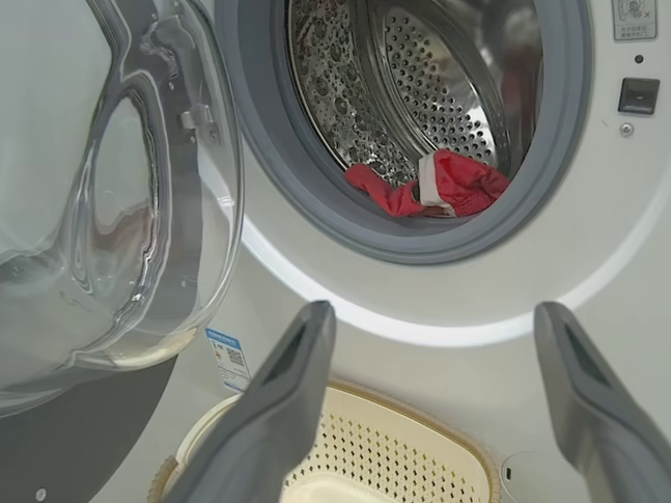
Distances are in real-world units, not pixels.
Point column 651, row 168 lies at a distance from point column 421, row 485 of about 37 centimetres.
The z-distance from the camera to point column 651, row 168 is 28 centimetres.
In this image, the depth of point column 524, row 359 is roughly 39 centimetres.
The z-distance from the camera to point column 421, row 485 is 49 centimetres.
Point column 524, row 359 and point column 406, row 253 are 13 centimetres apart.
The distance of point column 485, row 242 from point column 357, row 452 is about 29 centimetres.
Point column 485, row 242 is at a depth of 37 centimetres.
